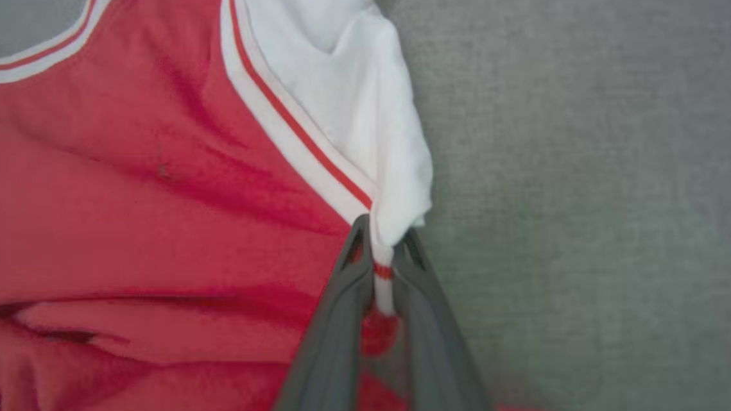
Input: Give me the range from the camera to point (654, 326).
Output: 10 cm
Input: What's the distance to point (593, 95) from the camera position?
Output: 12 cm
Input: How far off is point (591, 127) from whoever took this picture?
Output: 12 cm
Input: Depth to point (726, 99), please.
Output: 11 cm
